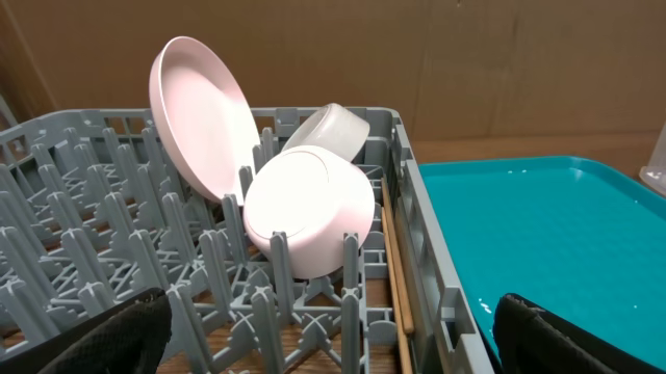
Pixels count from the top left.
From the hand camera's perspective, the wooden chopstick seen at [408, 321] is offset from the gripper centerline by 4.9 in down.
The axial distance from the jaws to the wooden chopstick seen at [408, 321] is 4.2 in.
Centering the tool tip on the wooden chopstick seen at [408, 321] calls for a sideways translation of 2.2 in right.
The lateral move that lines the hand up with the large pale-pink plate seen at [202, 114] is 5.7 in left.
